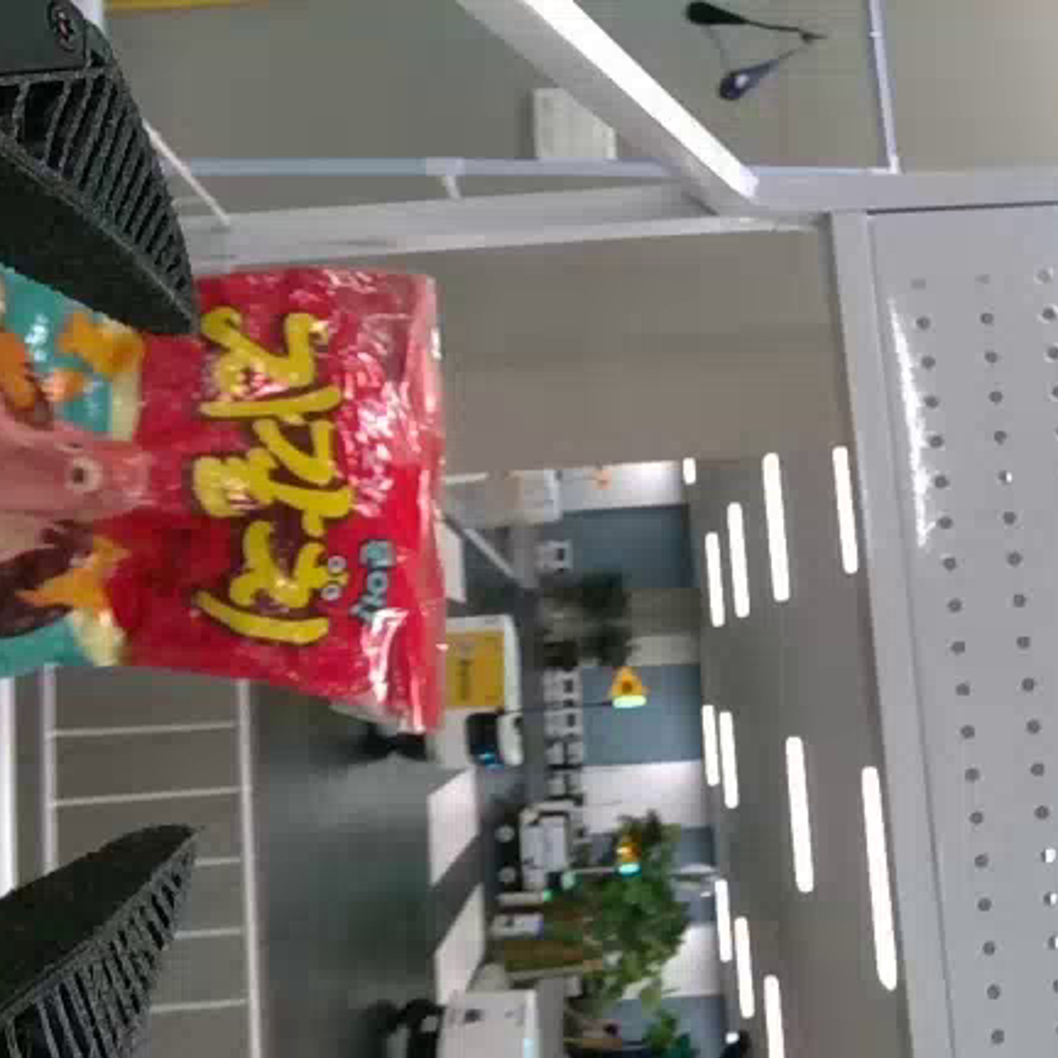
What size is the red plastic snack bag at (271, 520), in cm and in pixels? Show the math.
True span ~ 14.5 cm
Opposite edges: (271, 273), (271, 682)
Apparent span = 682 - 273 = 409 px
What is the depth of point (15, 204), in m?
0.127
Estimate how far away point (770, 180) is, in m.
0.382
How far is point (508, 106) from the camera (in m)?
1.463
